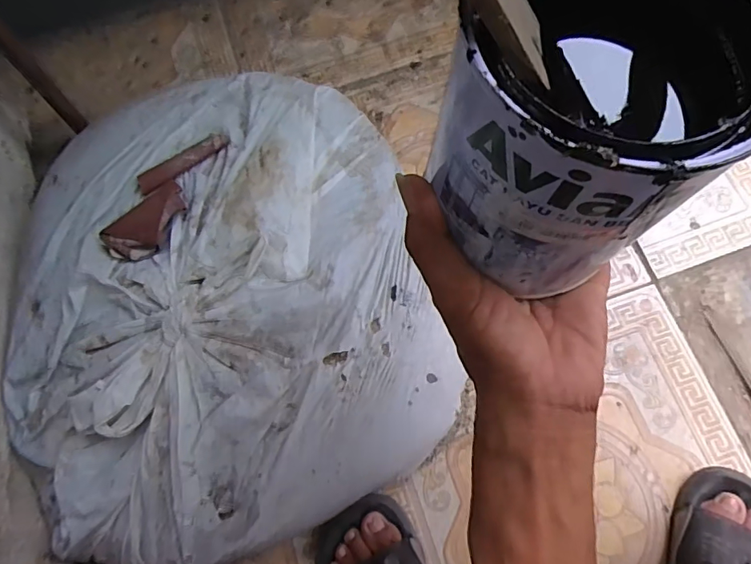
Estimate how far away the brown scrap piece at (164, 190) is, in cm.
51.3
